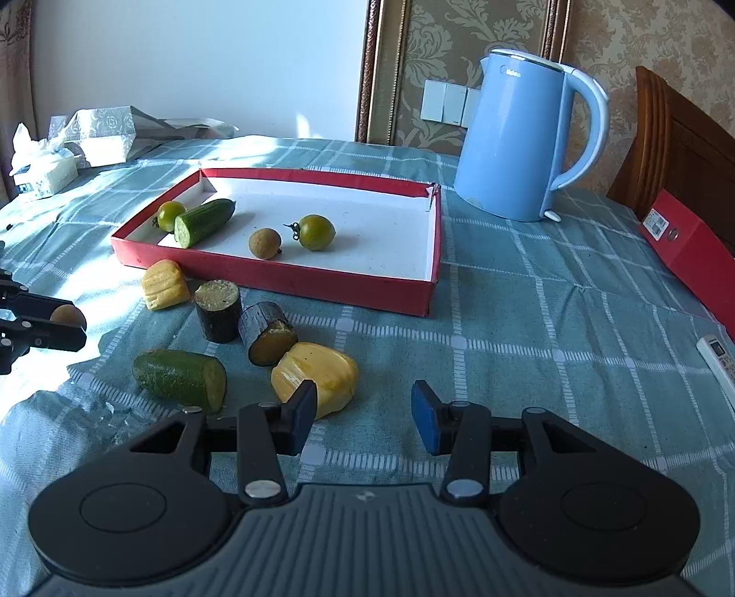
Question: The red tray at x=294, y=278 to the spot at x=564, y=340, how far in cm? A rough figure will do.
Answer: 24

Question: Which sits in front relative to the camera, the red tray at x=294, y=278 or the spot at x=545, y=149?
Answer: red tray at x=294, y=278

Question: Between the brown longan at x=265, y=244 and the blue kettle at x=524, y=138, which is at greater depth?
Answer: blue kettle

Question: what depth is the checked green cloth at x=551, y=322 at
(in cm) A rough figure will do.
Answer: 28

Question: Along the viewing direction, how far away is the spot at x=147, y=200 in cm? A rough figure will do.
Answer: 39

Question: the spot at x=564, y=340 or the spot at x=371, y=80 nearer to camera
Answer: spot at x=564, y=340

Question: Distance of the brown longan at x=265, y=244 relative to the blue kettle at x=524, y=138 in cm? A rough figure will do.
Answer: 34

